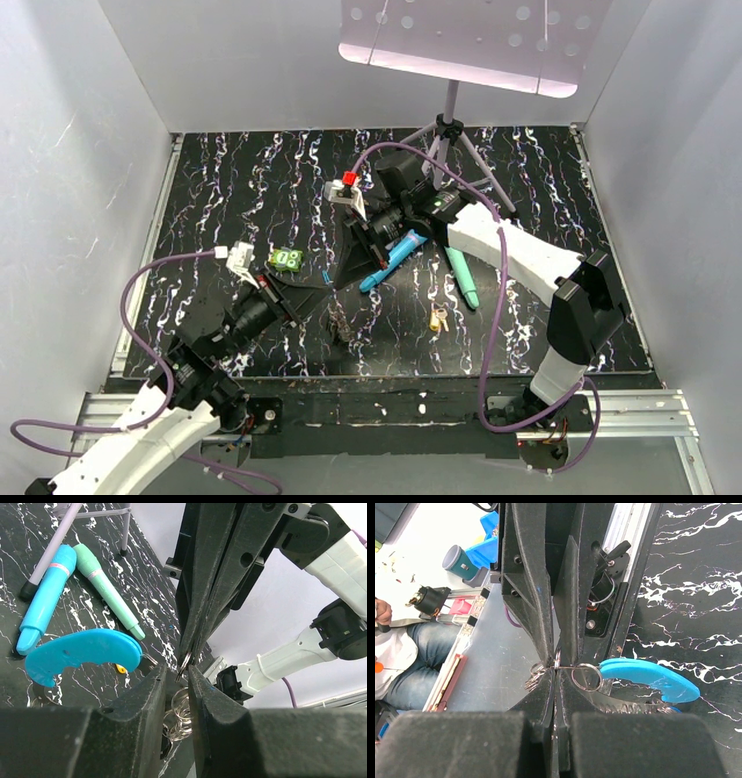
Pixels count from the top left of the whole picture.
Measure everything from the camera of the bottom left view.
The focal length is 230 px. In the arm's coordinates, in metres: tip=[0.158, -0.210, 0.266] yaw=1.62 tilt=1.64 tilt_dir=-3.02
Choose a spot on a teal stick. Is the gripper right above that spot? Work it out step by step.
Teal stick: pixel (109, 592)
Where the gripper would land: (17, 755)
Offset right in the picture ≈ 0.010 m
Offset up in the picture ≈ 0.323 m
Picture right, in the arm's axes = (cos(yaw), sin(yaw)) = (cos(1.62), sin(1.62)) = (-0.049, 0.999)
Picture up, in the arm's axes = (-sin(yaw), cos(yaw)) = (-0.999, -0.049)
Move = offset right · picture right + offset up · picture up = 0.010 · (-0.049, 0.999) + 0.323 · (-0.999, -0.049) = (-0.323, -0.006) m
Target = tip + move = (0.158, -0.210) + (-0.323, -0.006) = (-0.165, -0.216) m
Distance to move = √((-0.323)² + (-0.006)²) = 0.323 m
Lined up (within 0.02 m)? 0.323 ≥ 0.02, so no
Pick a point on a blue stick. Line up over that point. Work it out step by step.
Blue stick: pixel (46, 603)
Where the gripper would land: (17, 755)
Offset right in the picture ≈ -0.071 m, after correcting for the viewing angle (in raw pixels, the point is right of the landing spot)
Offset up in the picture ≈ 0.195 m
Picture right, in the arm's axes = (cos(yaw), sin(yaw)) = (cos(1.62), sin(1.62)) = (-0.049, 0.999)
Picture up, in the arm's axes = (-sin(yaw), cos(yaw)) = (-0.999, -0.049)
Move = offset right · picture right + offset up · picture up = -0.071 · (-0.049, 0.999) + 0.195 · (-0.999, -0.049) = (-0.191, -0.080) m
Target = tip + move = (0.158, -0.210) + (-0.191, -0.080) = (-0.033, -0.290) m
Distance to move = √((-0.191)² + (-0.080)²) = 0.207 m
Lined up already (within 0.02 m)? 0.207 ≥ 0.02, so no
